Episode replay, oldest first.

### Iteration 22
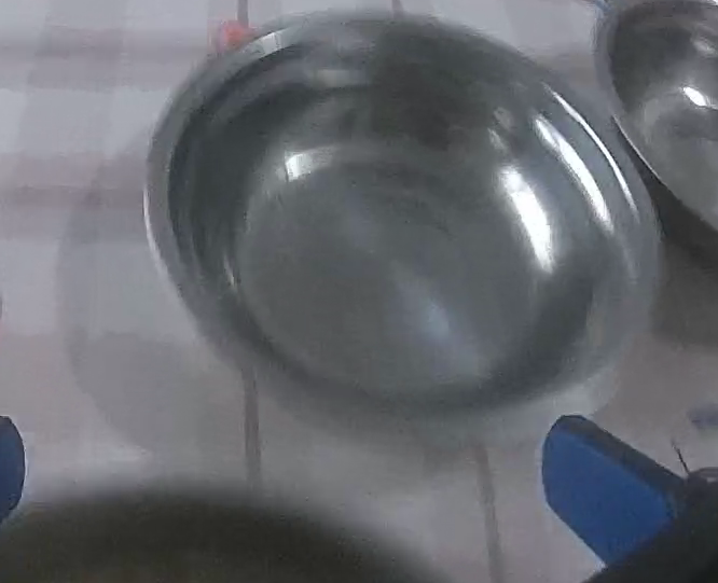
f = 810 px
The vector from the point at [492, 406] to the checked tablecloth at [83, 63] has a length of 219 mm.
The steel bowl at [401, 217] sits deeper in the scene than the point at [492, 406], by 59 mm.
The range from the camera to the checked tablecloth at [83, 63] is 318 mm.

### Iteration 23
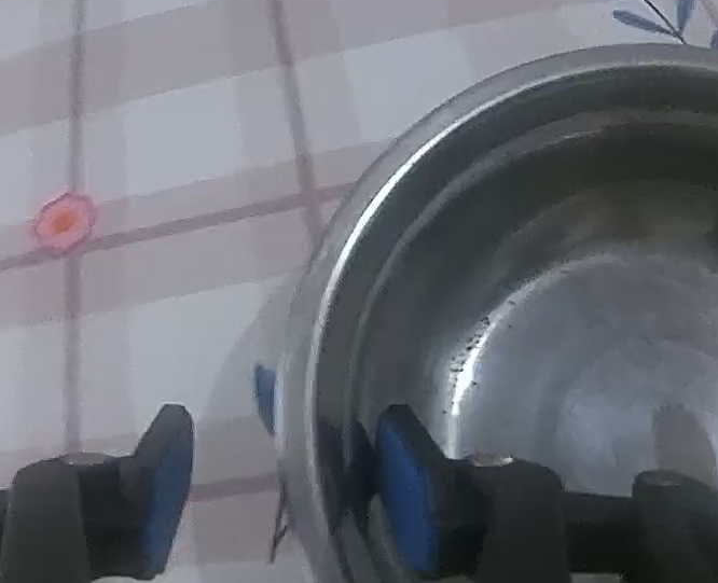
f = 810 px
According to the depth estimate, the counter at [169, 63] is 262 mm from the camera.

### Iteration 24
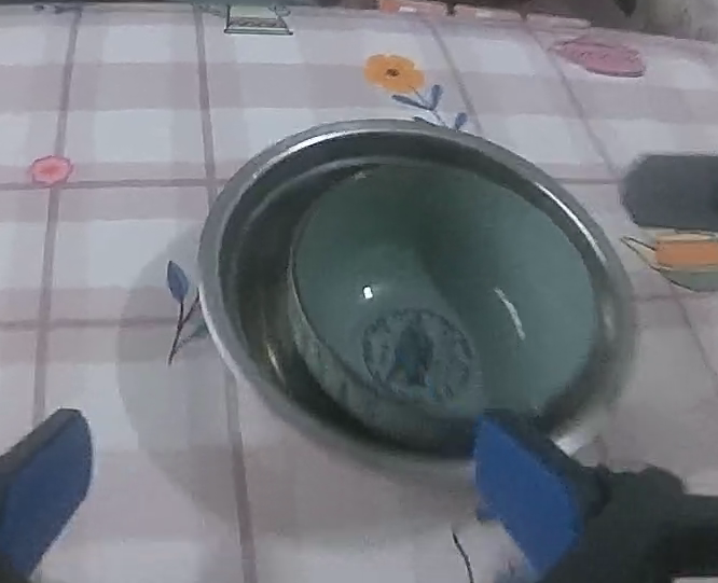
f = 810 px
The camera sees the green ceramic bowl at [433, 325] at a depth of 316 mm.
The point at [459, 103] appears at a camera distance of 448 mm.

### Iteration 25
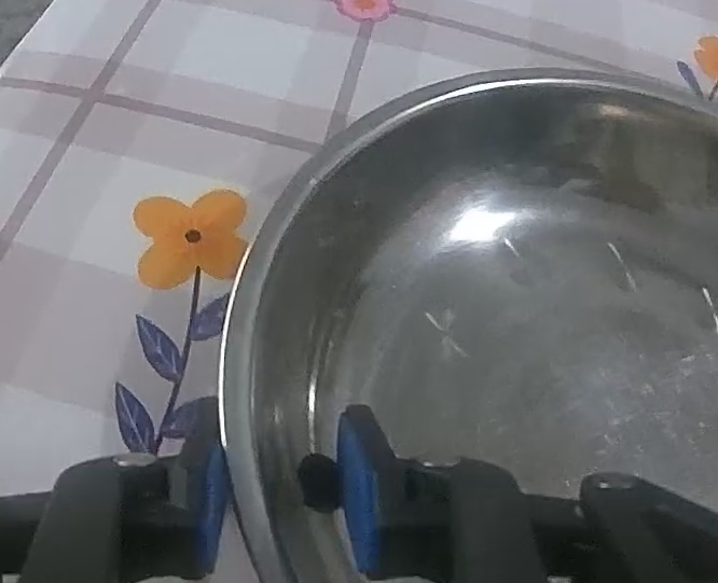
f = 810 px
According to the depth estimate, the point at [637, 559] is 77 mm from the camera.
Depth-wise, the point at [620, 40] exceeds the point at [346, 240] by 106 mm.
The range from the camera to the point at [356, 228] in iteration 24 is 307 mm.
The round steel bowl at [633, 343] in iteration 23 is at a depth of 184 mm.
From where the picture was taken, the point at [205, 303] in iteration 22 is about 224 mm away.
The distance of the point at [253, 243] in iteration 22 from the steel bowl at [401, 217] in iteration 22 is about 59 mm.
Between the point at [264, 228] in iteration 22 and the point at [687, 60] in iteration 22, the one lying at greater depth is the point at [687, 60] in iteration 22.
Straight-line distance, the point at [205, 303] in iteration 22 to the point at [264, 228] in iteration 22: 59 mm.
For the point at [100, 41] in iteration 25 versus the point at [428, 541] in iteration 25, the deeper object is the point at [100, 41] in iteration 25.
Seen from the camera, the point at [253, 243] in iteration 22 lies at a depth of 272 mm.
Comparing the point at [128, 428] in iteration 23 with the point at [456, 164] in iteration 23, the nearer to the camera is the point at [456, 164] in iteration 23.
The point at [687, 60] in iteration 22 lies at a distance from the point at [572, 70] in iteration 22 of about 60 mm.
